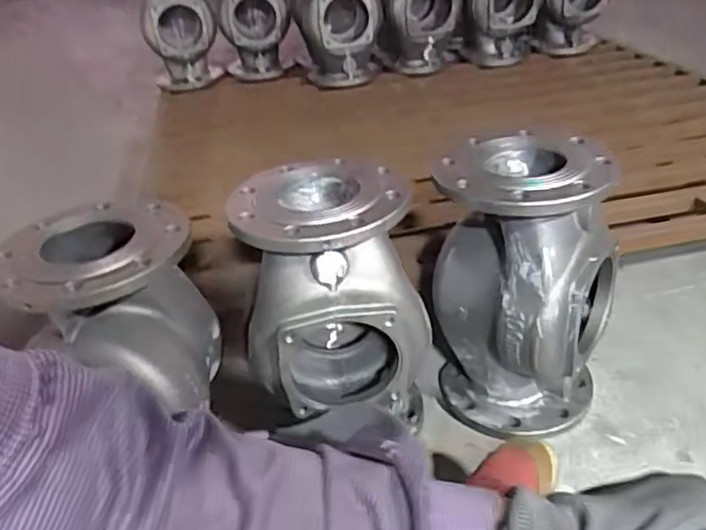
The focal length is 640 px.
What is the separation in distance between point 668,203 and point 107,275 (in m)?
0.970

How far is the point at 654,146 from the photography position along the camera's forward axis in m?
1.415

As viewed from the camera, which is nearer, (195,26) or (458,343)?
(458,343)

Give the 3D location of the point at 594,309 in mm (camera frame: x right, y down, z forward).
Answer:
(317, 59, 836)

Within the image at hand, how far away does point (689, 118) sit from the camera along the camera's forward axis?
4.697 feet

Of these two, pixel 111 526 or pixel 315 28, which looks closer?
pixel 111 526

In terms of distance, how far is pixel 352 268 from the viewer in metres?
0.746

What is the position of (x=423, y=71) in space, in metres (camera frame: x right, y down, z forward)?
(0.235, -0.646, 2.132)

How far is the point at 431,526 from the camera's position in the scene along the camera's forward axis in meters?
0.279

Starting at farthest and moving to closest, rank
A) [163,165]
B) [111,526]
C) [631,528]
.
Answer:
[163,165] > [631,528] > [111,526]

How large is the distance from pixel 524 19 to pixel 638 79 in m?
0.540

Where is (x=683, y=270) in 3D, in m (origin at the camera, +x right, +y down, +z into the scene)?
(0.605, 0.011, 1.164)

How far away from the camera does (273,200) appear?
0.770 meters

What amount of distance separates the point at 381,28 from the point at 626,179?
47.46 inches

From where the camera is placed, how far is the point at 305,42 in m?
2.390

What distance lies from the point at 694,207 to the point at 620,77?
0.754 meters

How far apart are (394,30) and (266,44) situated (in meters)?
0.422

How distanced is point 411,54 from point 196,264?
1.304 m

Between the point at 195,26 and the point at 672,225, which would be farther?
the point at 195,26

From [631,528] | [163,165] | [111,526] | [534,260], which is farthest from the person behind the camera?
[163,165]

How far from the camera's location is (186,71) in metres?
2.083

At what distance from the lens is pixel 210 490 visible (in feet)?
0.868

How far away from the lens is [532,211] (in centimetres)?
69.6
